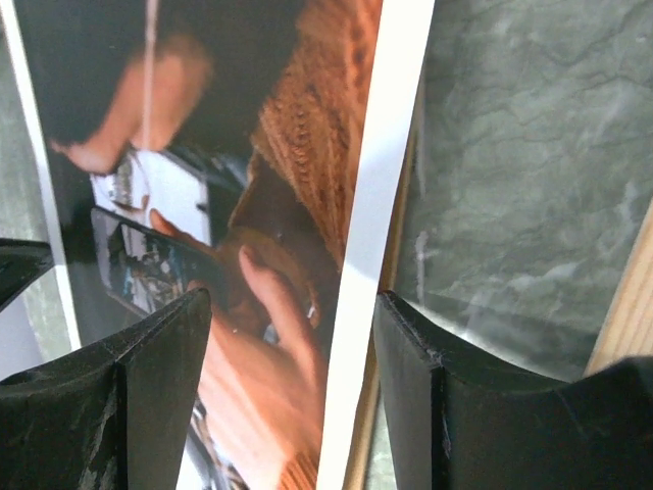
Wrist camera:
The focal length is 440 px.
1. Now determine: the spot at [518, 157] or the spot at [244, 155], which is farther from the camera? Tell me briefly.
My answer is the spot at [244, 155].
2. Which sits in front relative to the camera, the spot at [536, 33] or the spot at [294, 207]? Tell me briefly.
The spot at [536, 33] is closest.
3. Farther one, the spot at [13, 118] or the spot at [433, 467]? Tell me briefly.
I'd go with the spot at [13, 118].
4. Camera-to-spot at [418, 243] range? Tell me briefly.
Depth: 146 mm.
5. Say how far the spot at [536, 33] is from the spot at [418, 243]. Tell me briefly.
It comes to 67 mm.
